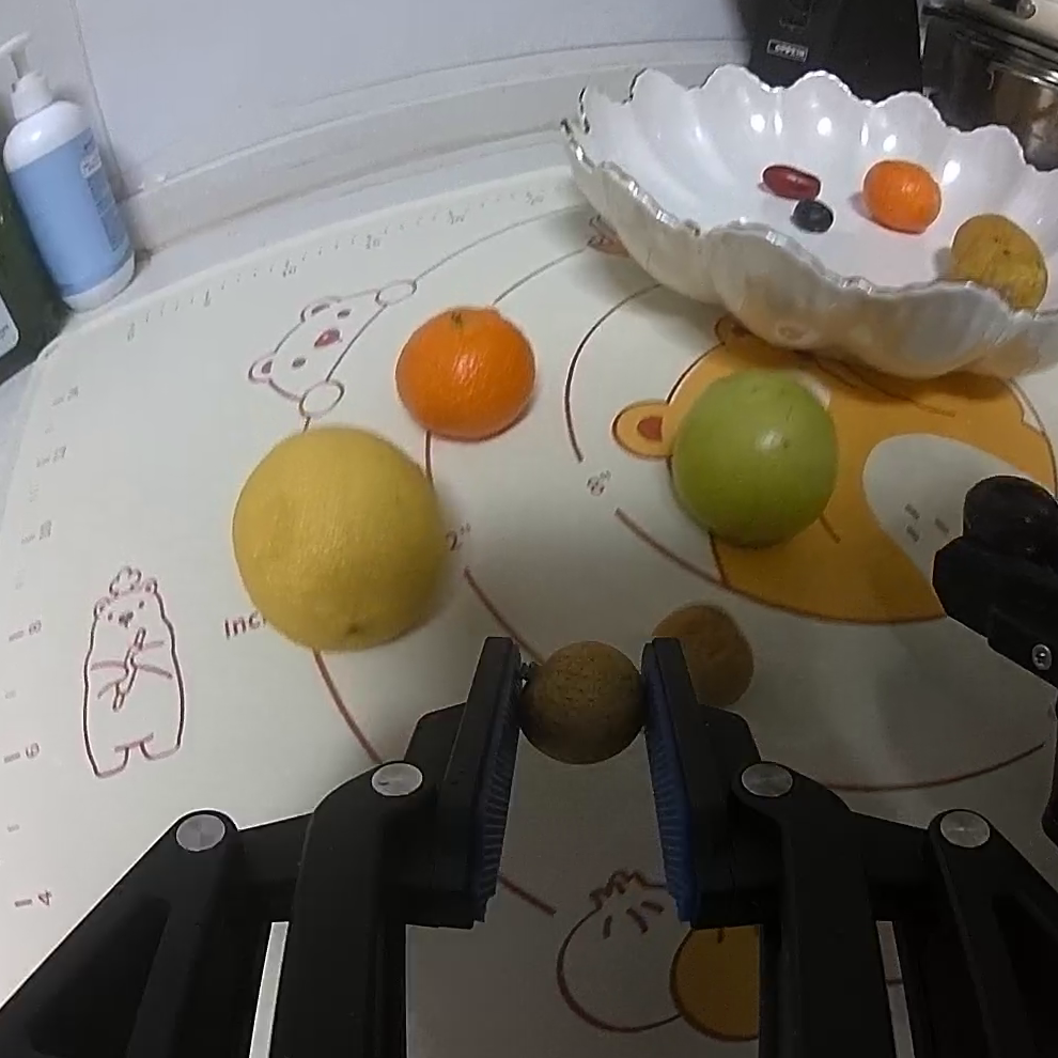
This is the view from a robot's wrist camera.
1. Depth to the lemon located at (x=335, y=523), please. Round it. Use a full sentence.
Looking through the camera, the lemon located at (x=335, y=523) is about 14 cm away.
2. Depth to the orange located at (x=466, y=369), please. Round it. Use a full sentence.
Looking through the camera, the orange located at (x=466, y=369) is about 20 cm away.
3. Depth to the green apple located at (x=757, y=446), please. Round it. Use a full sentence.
Looking through the camera, the green apple located at (x=757, y=446) is about 17 cm away.
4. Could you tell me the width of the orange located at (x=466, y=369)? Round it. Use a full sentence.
The physical width of the orange located at (x=466, y=369) comes out to 4 cm.
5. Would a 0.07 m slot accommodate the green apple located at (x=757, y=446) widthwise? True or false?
True.
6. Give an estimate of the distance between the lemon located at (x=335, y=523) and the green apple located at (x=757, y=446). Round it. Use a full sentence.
The lemon located at (x=335, y=523) and the green apple located at (x=757, y=446) are 11 cm apart.
